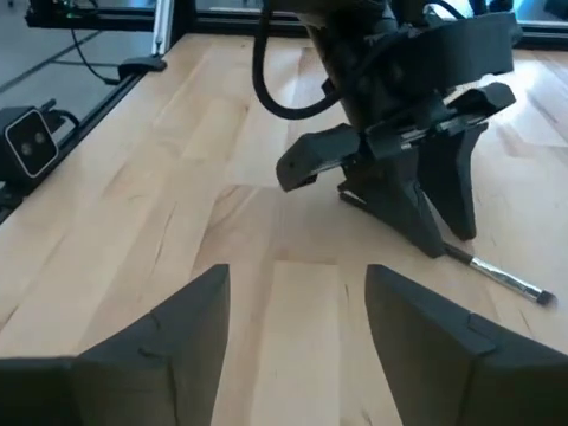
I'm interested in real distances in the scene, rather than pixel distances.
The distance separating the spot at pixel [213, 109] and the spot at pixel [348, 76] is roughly 8.3 inches.
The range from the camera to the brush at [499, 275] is 9.9 inches.
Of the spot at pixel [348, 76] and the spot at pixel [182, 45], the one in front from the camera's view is the spot at pixel [348, 76].
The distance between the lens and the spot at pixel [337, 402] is 7.3 inches.
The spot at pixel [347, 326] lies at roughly 8.6 inches from the camera.
